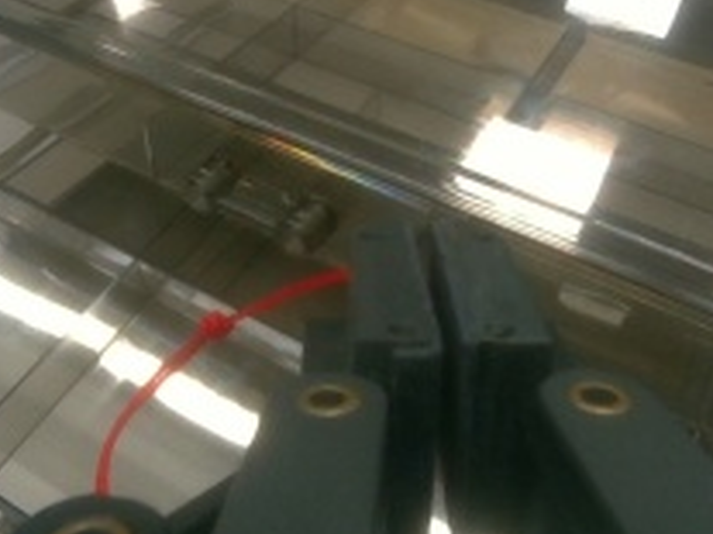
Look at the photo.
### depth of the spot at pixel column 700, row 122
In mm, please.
199 millimetres

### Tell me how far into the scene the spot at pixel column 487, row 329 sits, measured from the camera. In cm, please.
7.7 centimetres

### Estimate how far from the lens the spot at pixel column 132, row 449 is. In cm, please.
21.9 centimetres

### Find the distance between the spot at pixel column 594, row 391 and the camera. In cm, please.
7.2 centimetres

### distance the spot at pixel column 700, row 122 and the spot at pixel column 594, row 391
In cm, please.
15.4 centimetres

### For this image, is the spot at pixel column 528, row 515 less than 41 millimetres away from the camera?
Nope

